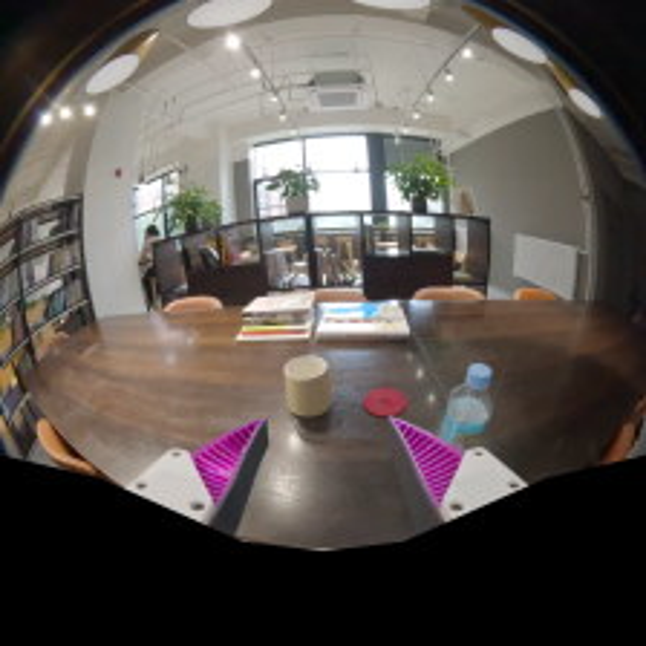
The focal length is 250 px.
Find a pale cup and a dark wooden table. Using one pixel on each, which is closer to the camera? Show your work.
Pale cup: pixel (307, 387), depth ≈ 42.7 cm
Dark wooden table: pixel (174, 376), depth ≈ 60.0 cm
Depths: 42.7 < 60.0
Answer: pale cup
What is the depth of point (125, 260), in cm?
240.0
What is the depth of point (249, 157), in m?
5.208
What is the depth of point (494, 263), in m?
3.907
